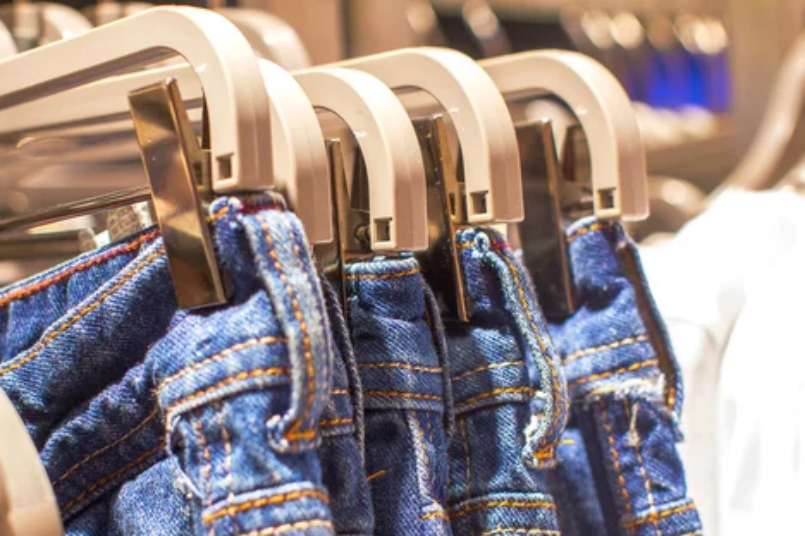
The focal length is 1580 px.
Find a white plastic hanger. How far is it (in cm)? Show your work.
Position in the image: (467, 121)
Edges: (410, 48), (523, 213)
Apparent size = √((523 − 410)² + (213 − 48)²) = 200 px
Actual size ≈ 5.3 cm
Depth = focal length × actual size / apparent size = 1580 × 5.3 / 200 = 41.9 cm
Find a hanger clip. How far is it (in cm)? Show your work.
Position in the image: (178, 191)
Edges: (153, 85), (203, 306)
Apparent size = √((203 − 153)² + (306 − 85)²) = 227 px
Actual size ≈ 5.3 cm
Depth = focal length × actual size / apparent size = 1580 × 5.3 / 227 = 36.9 cm
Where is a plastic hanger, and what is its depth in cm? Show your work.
Position in the image: (379, 153)
Edges: (341, 69), (418, 249)
Apparent size = √((418 − 341)² + (249 − 69)²) = 196 px
Actual size ≈ 4.9 cm
Depth = focal length × actual size / apparent size = 1580 × 4.9 / 196 = 39.5 cm
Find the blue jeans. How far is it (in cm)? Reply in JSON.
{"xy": [632, 490], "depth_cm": 44.1}
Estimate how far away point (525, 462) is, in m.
0.41
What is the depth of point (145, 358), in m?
0.39
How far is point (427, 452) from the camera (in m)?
0.40
